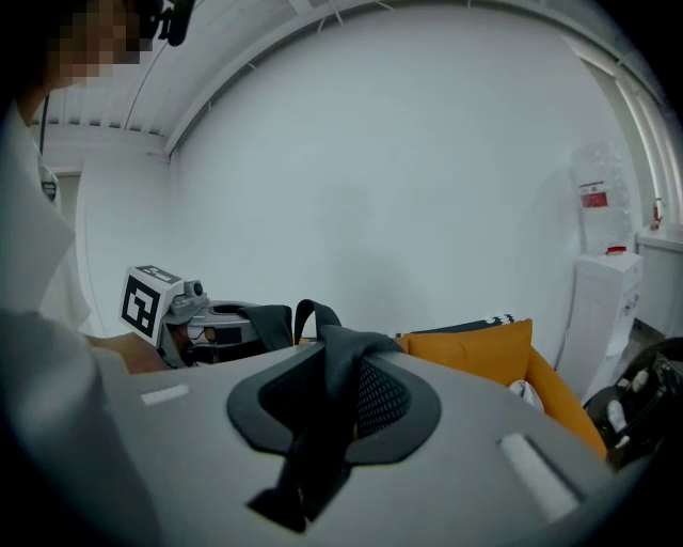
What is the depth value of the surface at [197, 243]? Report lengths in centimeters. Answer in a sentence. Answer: The surface at [197, 243] sits about 117.6 centimetres away.
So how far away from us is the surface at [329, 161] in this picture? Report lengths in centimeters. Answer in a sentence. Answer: The camera is 67.7 centimetres from the surface at [329, 161].
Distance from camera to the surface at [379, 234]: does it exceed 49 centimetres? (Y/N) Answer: Y.
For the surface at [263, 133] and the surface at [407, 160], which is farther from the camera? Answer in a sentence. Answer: My answer is the surface at [263, 133].
